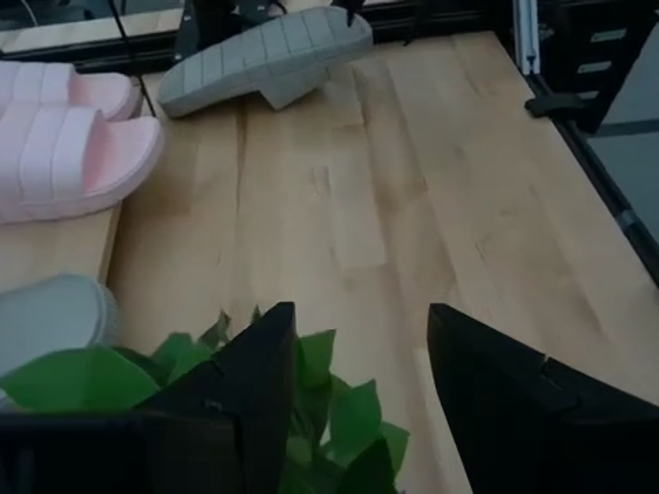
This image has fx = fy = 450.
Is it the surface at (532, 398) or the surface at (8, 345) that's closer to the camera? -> The surface at (532, 398) is nearer.
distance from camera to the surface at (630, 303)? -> Maybe 0.339 m.
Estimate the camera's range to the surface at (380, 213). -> Around 0.413 m.
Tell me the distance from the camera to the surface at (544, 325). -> 0.333 m or so.
